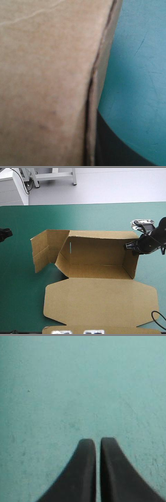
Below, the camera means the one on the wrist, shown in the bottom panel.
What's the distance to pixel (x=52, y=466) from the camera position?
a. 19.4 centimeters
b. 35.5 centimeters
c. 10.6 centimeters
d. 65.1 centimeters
b.
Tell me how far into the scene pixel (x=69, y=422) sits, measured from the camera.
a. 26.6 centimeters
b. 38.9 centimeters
b.
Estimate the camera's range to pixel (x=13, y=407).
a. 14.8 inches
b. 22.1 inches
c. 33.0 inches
a.
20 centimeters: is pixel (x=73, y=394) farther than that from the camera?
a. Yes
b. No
a.
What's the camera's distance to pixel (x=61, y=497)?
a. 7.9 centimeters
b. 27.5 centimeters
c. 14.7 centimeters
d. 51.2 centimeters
a.
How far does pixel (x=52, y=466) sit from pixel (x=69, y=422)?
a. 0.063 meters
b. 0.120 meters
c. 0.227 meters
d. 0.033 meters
a.
